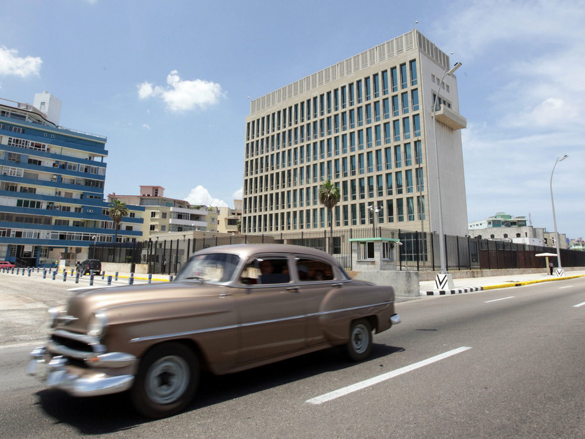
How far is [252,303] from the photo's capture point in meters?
3.72

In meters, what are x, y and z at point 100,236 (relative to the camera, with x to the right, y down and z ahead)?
(-33.74, 3.03, 62.00)

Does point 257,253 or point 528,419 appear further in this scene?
point 257,253

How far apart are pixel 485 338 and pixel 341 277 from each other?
3.32 m

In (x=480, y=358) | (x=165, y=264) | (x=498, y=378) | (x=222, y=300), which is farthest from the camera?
(x=165, y=264)

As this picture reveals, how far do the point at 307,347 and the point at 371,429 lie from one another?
1.43 meters

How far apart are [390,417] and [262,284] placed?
5.57 feet

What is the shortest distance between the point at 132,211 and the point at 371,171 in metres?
46.7

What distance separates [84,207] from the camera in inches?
2385

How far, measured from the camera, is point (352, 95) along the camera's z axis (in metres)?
49.9

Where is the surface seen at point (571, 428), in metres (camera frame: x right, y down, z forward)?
(2.18, 1.65, 3.10)

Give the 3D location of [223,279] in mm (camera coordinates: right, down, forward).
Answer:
(-742, 635, 3838)

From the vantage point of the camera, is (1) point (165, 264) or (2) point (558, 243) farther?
(2) point (558, 243)

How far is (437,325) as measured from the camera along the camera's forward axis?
7978mm

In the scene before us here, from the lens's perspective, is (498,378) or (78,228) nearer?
(498,378)

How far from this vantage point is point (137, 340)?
9.52ft

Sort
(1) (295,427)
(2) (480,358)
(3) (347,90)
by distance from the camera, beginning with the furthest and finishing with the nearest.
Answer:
1. (3) (347,90)
2. (2) (480,358)
3. (1) (295,427)

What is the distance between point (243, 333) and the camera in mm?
3575

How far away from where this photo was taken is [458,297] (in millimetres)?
15637

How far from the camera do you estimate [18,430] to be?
2.68 m

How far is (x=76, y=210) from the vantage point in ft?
197

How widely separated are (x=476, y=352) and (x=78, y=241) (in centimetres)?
6612

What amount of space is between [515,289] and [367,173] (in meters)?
28.0
